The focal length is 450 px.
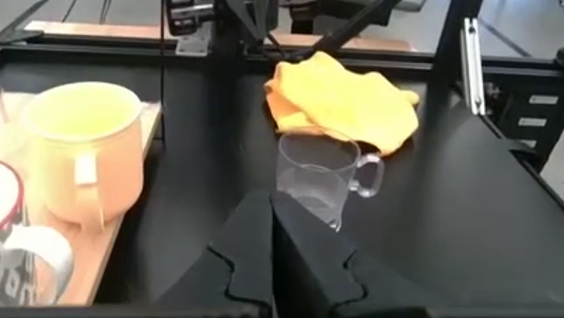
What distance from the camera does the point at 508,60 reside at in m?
0.856

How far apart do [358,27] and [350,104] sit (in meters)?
0.185

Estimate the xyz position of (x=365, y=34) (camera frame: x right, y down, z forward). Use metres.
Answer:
(0.168, -0.254, 0.936)

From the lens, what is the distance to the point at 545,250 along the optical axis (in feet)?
1.529

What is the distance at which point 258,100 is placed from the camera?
65.5 cm

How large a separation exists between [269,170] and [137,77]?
0.296m

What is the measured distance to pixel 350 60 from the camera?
79.6 centimetres

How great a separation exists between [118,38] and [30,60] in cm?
15.1

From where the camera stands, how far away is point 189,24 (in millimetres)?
558

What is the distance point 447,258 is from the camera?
441 mm

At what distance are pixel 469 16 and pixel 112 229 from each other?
0.653 m

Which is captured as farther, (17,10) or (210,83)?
(17,10)

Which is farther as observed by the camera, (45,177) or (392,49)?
(392,49)

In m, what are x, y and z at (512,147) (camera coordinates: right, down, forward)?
(0.294, -0.015, 0.619)

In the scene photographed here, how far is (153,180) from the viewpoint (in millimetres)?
479

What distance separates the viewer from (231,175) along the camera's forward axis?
1.640ft

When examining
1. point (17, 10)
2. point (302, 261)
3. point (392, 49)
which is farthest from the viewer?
point (17, 10)

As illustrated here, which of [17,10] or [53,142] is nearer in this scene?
[53,142]

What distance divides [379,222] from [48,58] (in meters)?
0.575

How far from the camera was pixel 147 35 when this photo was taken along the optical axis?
80.9cm

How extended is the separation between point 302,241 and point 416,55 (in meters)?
0.808

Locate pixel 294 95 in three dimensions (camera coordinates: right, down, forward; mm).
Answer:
(15, -84, 608)

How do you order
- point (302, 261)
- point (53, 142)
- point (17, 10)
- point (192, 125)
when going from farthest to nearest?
point (17, 10) > point (192, 125) > point (53, 142) > point (302, 261)
